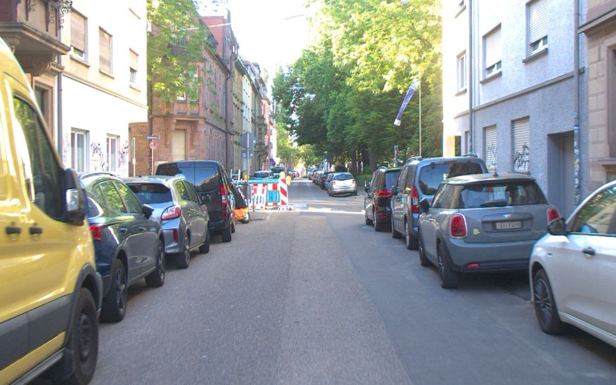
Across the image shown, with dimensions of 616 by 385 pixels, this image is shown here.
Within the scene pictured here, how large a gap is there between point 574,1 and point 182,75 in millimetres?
26870

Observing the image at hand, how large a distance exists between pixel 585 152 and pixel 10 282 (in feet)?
44.4

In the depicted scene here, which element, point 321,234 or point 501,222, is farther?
point 321,234

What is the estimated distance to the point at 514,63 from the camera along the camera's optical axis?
20933 mm

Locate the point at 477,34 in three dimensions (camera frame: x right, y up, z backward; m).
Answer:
(5.56, 4.92, -25.24)

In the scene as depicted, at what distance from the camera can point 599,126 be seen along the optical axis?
14939 millimetres

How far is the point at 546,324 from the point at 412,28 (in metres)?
33.2

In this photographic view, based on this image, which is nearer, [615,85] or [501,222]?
[501,222]

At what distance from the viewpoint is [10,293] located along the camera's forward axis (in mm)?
4247

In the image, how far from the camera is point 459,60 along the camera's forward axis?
28.7m

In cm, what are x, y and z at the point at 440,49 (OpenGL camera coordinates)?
(579, 595, -3374)

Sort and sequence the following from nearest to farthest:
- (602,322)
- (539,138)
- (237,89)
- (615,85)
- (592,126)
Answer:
(602,322) → (615,85) → (592,126) → (539,138) → (237,89)

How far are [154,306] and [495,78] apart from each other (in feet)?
53.2

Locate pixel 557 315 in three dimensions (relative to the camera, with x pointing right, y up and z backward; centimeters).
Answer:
(243, -114, -754)

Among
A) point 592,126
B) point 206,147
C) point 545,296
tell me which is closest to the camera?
point 545,296

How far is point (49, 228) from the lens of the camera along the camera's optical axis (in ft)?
16.5

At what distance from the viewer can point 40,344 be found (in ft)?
15.5

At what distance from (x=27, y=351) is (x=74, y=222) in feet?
4.49

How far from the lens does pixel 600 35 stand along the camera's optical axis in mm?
14802

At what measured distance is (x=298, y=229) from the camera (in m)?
20.5

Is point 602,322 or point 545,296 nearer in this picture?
point 602,322

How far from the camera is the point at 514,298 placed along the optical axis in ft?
30.7

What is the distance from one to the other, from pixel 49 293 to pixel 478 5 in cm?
2222
